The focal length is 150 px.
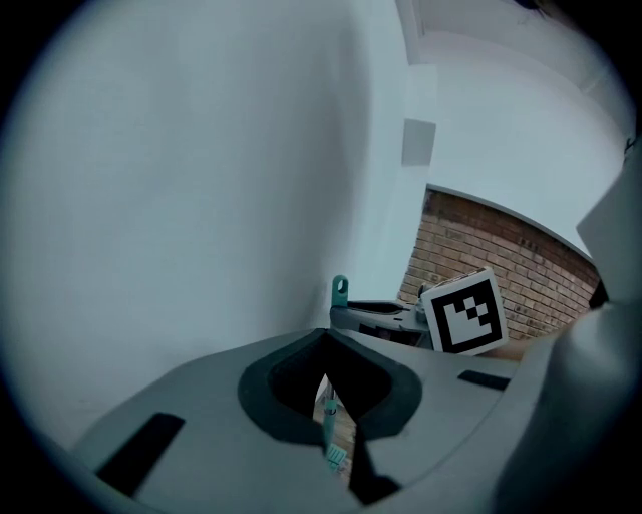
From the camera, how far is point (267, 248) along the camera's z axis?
9.9 cm

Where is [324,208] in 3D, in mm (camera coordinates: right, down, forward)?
(3, -48, 150)

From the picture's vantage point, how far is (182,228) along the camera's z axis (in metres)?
0.050

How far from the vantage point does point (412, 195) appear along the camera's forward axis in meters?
0.666

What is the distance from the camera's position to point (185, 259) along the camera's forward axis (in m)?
0.055

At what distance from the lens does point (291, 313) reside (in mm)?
154

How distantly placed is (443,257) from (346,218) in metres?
0.888

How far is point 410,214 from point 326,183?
714 millimetres

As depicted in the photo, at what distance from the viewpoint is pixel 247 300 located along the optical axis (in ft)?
0.313

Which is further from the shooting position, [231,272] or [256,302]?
[256,302]

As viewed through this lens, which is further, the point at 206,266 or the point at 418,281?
the point at 418,281

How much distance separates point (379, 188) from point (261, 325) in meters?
0.396

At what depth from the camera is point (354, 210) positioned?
0.758 ft

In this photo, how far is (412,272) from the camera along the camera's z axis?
858 mm

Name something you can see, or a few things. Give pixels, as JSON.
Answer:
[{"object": "metal-shafted mop", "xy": [328, 414]}]

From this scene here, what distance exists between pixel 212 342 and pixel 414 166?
93.8 centimetres

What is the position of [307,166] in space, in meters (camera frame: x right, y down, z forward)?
(-0.010, -0.069, 0.107)

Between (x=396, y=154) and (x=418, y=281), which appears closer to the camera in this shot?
(x=396, y=154)
